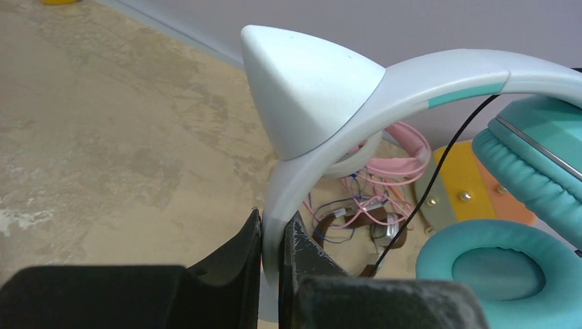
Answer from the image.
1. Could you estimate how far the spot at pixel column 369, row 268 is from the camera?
59.8 cm.
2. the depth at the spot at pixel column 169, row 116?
46.9 cm.
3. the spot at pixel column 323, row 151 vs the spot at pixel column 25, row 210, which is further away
The spot at pixel column 25, row 210.
